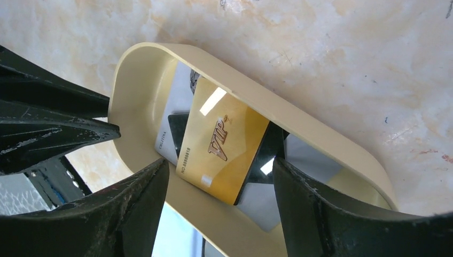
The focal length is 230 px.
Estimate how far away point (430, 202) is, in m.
0.126
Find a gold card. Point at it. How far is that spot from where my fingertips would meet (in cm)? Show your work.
Where the fingertips would meet: at (220, 162), depth ≈ 14.9 cm
Gold card: at (225, 128), depth ≈ 15.7 cm
Forward = object depth − fingertip depth = 15.7 − 14.9 = 0.8 cm
Right of the fingertips ≈ 0.3 cm
Down from the fingertips ≈ -2.1 cm
Total distance = √(forward² + right² + down²) = √(0.8² + 0.3² + (-2.1)²) = 2.3 cm
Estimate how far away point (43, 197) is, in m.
0.375
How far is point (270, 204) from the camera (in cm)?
16.7
